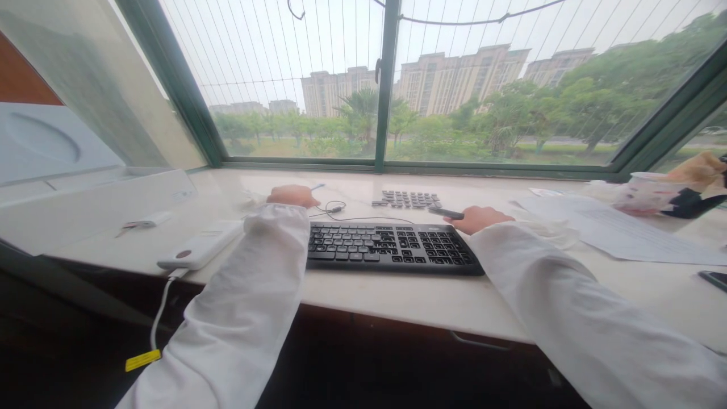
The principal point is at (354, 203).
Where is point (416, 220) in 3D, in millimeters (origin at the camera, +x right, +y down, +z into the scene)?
(155, 55, 437)

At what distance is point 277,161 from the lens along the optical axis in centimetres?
101.6

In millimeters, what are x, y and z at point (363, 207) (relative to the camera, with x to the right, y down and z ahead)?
(26, 15, 510)

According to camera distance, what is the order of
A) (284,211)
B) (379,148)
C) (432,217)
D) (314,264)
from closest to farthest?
(284,211), (314,264), (432,217), (379,148)

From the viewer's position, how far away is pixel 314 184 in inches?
27.83

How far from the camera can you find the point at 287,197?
0.950ft

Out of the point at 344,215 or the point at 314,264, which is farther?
the point at 344,215

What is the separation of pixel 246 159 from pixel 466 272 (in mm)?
1222

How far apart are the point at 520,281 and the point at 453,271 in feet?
0.261

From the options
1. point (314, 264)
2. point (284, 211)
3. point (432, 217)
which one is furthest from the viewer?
point (432, 217)

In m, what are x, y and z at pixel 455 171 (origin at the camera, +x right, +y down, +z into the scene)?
(0.472, -0.195, 0.815)

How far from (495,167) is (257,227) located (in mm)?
983

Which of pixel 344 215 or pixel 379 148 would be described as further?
pixel 379 148

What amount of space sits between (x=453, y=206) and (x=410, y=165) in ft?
1.342

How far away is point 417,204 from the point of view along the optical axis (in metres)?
0.526

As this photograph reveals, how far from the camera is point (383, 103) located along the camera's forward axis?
0.646 metres

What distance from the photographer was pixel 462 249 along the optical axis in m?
0.322

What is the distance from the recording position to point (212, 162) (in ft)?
3.323

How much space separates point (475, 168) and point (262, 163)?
1.130m

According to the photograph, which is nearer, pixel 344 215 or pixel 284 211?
pixel 284 211

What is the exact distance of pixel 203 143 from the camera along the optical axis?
0.928m

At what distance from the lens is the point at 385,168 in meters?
0.836

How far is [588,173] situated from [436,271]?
997 millimetres
